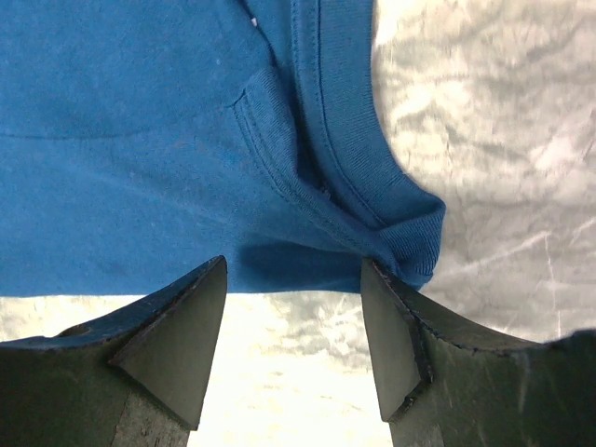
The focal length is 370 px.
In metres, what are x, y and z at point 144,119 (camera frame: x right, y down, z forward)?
(-0.065, -0.041, 0.148)

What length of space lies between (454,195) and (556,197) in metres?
0.033

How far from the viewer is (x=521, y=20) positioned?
109mm

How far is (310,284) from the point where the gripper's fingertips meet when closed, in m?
0.014

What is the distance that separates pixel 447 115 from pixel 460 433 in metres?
0.098

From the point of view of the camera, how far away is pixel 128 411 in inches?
2.74

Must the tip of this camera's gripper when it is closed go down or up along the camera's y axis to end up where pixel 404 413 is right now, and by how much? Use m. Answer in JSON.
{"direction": "down", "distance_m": 0.026}

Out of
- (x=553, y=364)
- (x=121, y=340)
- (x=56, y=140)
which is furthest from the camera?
(x=56, y=140)

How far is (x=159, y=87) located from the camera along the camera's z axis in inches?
5.58

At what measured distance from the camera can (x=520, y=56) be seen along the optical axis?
0.112m

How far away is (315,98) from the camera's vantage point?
126mm

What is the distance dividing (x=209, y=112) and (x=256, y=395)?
14.8 centimetres

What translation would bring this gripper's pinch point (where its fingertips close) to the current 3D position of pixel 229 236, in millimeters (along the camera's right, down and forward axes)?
(-28, -12, 10)

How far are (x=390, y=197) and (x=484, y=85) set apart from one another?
0.048 meters

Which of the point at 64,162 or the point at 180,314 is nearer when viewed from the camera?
the point at 180,314

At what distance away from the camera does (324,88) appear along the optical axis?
0.411 ft

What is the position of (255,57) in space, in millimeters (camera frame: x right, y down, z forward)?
(-18, -58, 129)

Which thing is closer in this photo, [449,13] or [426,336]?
[426,336]

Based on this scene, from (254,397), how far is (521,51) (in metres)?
0.196

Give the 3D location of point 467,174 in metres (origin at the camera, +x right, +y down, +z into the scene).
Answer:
(0.058, -0.017, 0.129)

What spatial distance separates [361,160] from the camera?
132 mm

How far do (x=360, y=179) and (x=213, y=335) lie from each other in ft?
0.252

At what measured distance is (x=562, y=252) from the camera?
0.431 feet

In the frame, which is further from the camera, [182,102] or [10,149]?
[10,149]

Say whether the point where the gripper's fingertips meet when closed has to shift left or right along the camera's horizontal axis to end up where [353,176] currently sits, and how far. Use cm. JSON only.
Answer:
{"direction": "right", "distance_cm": 2.3}

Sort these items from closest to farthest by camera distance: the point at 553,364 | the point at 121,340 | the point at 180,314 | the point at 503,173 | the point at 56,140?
1. the point at 553,364
2. the point at 121,340
3. the point at 180,314
4. the point at 503,173
5. the point at 56,140

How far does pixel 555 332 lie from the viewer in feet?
0.470
